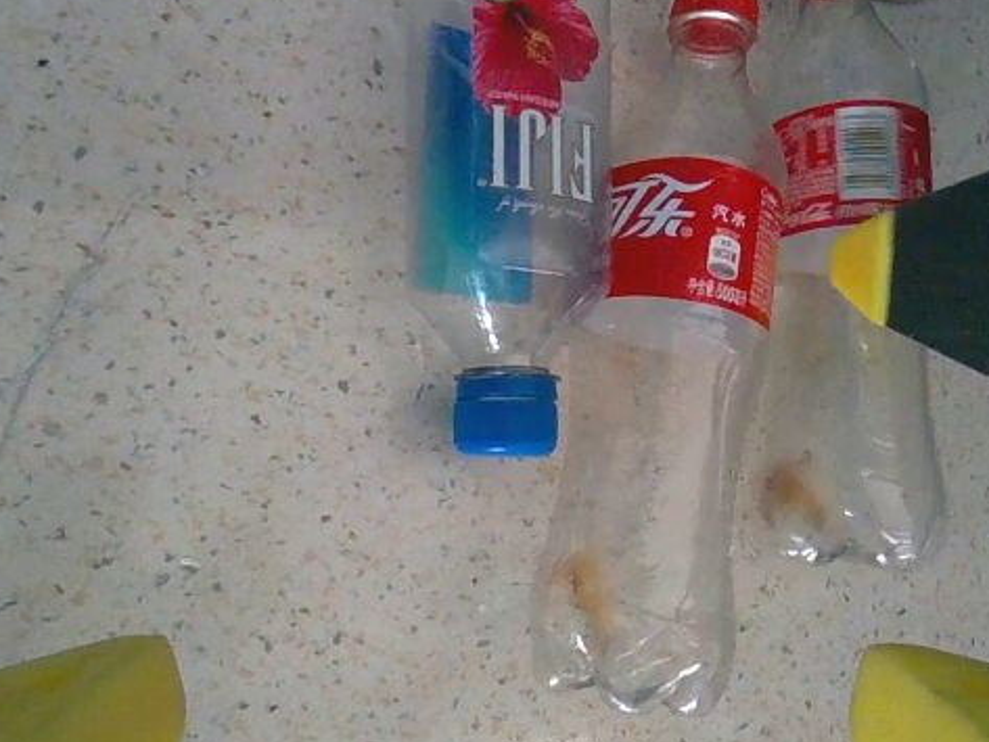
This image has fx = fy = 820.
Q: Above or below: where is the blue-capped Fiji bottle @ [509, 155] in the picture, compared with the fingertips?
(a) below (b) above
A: (b)
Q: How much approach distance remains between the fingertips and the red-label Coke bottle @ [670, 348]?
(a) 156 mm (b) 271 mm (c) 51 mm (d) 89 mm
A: (a)
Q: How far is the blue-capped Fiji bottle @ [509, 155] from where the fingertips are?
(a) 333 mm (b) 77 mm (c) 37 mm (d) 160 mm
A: (d)
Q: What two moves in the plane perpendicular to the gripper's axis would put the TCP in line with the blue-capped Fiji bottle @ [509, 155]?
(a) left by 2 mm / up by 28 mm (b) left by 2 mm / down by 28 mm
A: (a)
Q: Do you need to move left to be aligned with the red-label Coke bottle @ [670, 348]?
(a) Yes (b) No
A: (b)
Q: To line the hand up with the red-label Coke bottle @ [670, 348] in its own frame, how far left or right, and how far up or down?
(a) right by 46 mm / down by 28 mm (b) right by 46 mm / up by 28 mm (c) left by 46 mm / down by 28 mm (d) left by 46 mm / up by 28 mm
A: (a)
